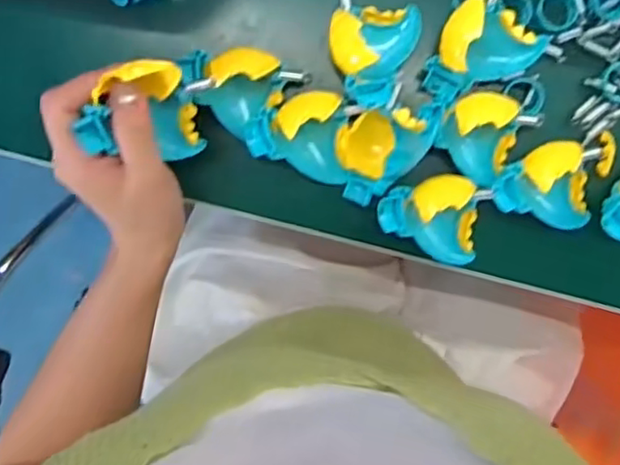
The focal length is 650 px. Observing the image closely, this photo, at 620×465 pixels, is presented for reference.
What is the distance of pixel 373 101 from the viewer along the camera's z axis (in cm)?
40.3

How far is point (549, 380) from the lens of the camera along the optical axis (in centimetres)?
60.3

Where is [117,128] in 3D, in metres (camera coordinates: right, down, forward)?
(-0.106, -0.058, 0.367)

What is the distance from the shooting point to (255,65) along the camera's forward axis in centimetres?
39.9

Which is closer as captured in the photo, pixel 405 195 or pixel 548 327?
pixel 405 195

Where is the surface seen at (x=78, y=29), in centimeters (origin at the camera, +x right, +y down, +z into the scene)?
(-19.7, -17.3, 56.7)

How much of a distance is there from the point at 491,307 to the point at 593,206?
0.713ft

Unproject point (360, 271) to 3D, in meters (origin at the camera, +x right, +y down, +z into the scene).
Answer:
(0.048, 0.038, 0.619)

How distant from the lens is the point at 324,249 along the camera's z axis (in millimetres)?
605

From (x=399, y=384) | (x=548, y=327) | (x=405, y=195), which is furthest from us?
(x=548, y=327)

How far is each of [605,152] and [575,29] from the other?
0.273 feet

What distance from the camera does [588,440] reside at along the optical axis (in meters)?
0.719

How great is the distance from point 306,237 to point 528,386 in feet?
0.811

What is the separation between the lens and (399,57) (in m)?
0.409

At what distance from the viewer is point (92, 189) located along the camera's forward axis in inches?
14.82

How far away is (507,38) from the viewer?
39.9cm

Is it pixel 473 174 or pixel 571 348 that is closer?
pixel 473 174

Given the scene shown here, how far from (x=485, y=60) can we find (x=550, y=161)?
77 millimetres

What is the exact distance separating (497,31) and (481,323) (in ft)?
1.026

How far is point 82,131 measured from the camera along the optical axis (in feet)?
1.175

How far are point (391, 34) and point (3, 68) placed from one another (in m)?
0.334

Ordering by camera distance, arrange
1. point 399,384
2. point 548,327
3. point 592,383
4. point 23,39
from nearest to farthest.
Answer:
point 399,384, point 23,39, point 548,327, point 592,383

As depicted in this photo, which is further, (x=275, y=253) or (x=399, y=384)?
(x=275, y=253)
